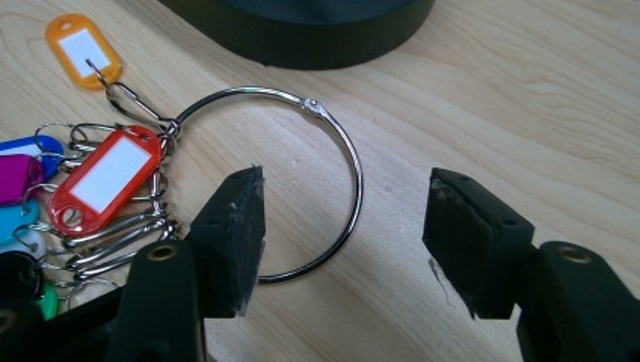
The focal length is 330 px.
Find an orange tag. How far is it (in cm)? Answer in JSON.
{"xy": [76, 41], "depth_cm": 15.3}
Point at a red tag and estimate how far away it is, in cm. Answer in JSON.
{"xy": [92, 195], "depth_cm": 12.0}
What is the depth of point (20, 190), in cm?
12.0
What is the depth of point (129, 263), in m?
0.124
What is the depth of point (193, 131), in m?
0.145
